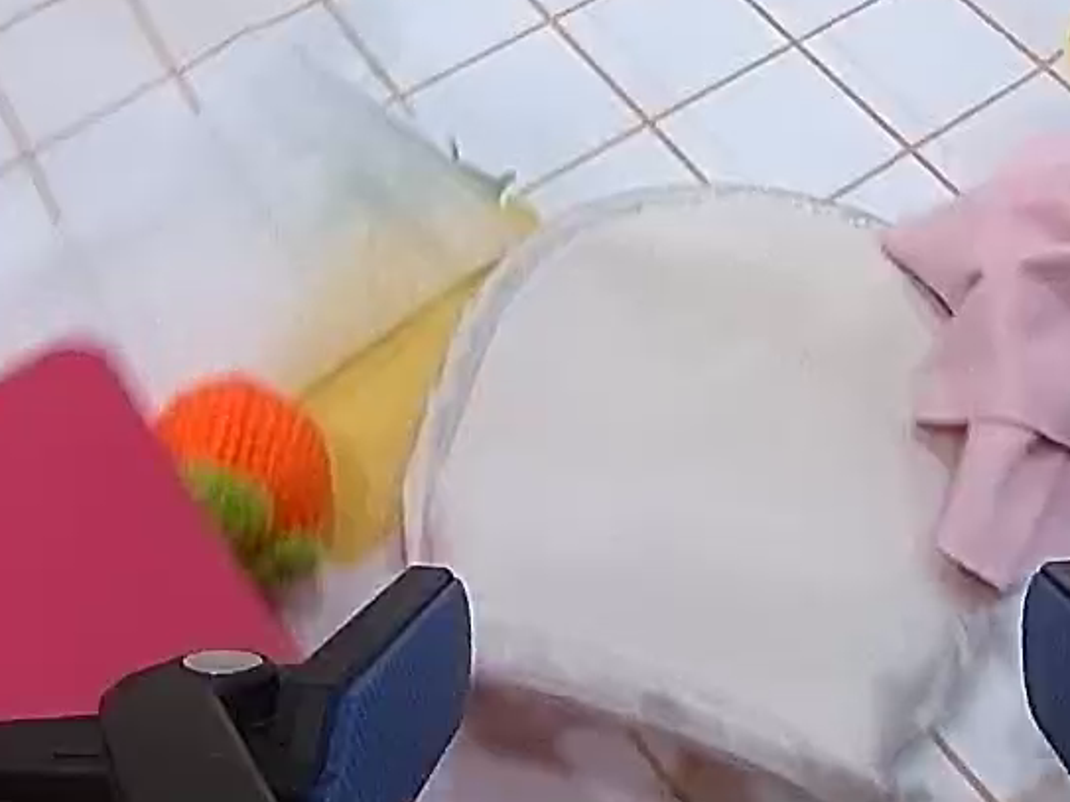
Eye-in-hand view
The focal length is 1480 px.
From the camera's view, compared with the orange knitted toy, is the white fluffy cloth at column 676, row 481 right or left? right
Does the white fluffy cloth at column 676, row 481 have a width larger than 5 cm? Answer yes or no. yes
